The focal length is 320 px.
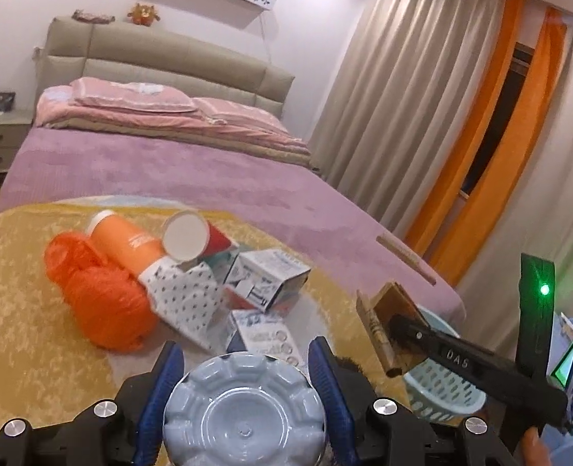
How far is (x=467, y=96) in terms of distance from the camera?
1.72 m

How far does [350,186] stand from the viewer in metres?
2.50

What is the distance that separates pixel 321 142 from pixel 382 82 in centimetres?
80.0

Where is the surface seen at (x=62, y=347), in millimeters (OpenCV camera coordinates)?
(-181, 90, 200)

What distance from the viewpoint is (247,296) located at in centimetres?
28.7

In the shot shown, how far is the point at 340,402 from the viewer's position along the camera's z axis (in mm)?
79

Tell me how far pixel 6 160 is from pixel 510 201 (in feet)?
9.88

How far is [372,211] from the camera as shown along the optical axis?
2.31 m

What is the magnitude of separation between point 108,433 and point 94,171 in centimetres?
105.0

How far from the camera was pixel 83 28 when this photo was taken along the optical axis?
134.1 cm

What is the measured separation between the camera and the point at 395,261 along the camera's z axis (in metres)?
1.27

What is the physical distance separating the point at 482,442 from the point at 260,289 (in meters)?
0.24

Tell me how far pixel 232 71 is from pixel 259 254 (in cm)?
217.1

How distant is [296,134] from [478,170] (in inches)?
64.90

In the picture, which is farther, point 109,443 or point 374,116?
point 374,116

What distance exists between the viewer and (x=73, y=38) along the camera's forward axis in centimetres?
133.9

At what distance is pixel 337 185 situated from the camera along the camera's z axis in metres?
2.59

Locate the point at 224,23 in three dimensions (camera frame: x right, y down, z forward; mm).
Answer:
(-406, -1592, 1986)

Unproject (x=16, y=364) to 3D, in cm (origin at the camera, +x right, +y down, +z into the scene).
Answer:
(-20.5, 9.6, 16.2)

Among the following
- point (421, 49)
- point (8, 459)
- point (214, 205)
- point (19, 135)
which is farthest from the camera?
point (421, 49)

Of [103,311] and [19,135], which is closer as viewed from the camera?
[103,311]

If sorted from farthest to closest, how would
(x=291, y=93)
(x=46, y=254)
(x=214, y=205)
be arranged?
1. (x=291, y=93)
2. (x=214, y=205)
3. (x=46, y=254)
